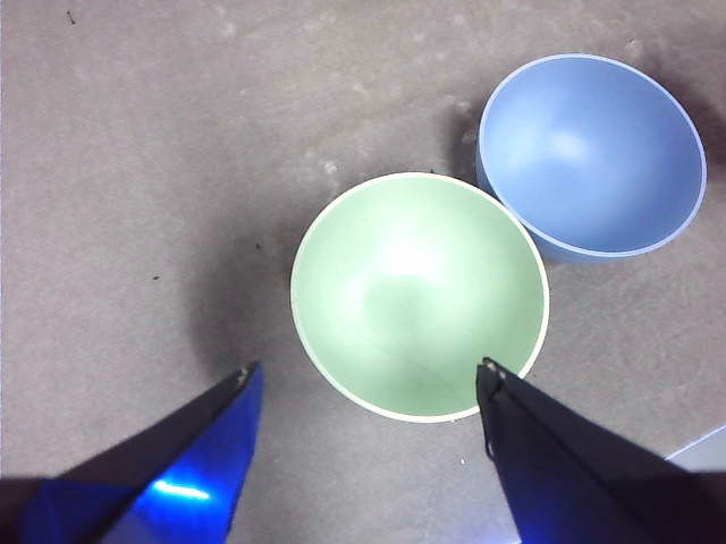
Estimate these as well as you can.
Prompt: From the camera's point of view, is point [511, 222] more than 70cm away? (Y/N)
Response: N

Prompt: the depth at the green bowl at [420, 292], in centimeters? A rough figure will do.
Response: around 37cm

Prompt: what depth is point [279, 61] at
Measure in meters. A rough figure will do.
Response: around 0.44m

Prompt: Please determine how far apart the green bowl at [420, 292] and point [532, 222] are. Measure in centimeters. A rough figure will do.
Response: around 10cm

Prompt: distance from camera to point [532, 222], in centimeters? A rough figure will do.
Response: around 39cm

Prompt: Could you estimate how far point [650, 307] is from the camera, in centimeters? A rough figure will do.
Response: around 38cm

